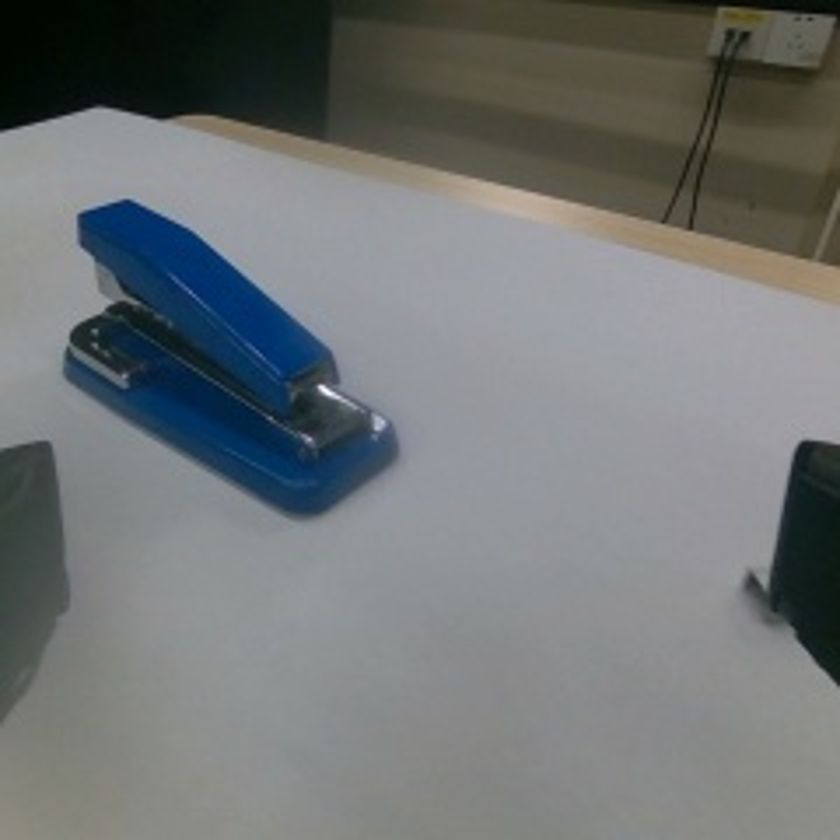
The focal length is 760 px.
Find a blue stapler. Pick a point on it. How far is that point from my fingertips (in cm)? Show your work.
Where the fingertips would meet: pixel (409, 463), depth ≈ 11.2 cm
Blue stapler: pixel (204, 362), depth ≈ 25.8 cm
Ahead = object depth − fingertip depth = 25.8 − 11.2 = 14.6 cm
Right of the fingertips ≈ -5.8 cm
Down from the fingertips ≈ -2.6 cm
Straight-line distance = √(ahead² + right² + down²) = √(14.6² + (-5.8)² + (-2.6)²) = 15.9 cm
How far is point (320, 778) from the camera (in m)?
0.163
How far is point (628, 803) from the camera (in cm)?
15.8
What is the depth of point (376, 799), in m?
0.159
